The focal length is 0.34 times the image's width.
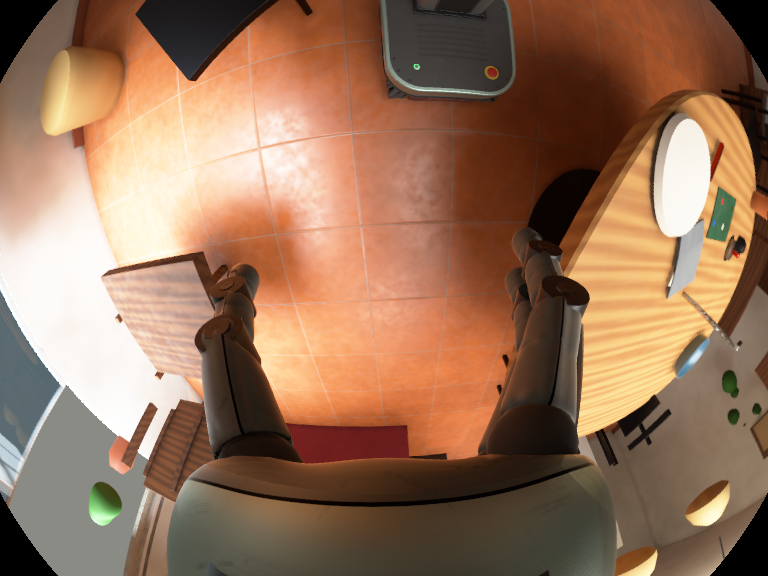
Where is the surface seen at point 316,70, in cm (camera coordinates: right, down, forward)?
(-26.1, -84.1, 74.6)

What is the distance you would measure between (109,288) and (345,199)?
1100mm

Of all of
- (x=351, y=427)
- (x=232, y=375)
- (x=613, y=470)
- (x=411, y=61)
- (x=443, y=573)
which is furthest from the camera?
(x=613, y=470)

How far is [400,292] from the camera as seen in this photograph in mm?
1312

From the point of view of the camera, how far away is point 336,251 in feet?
3.89

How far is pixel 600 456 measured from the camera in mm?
2775

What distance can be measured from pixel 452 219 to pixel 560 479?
1.16m

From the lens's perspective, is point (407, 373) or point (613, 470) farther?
point (613, 470)

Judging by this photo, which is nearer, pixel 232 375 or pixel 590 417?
pixel 232 375

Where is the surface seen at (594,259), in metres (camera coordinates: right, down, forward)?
(0.388, -0.052, 0.373)

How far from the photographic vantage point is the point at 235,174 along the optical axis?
3.155 ft

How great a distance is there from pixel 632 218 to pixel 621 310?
24.2 cm

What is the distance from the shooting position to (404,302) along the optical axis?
1346 millimetres

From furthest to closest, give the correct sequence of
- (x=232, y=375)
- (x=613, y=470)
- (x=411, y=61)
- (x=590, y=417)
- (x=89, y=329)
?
(x=613, y=470) → (x=89, y=329) → (x=590, y=417) → (x=411, y=61) → (x=232, y=375)

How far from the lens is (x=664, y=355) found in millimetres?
590

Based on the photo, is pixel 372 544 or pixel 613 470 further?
pixel 613 470

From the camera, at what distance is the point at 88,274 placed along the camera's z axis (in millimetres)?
903

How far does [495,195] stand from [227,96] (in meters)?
1.25

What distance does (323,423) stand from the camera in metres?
2.08

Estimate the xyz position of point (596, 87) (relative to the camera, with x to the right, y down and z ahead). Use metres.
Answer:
(1.011, -0.954, 0.684)

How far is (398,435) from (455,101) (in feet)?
7.56

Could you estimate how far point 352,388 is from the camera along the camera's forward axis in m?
1.76

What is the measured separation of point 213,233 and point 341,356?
102.7cm
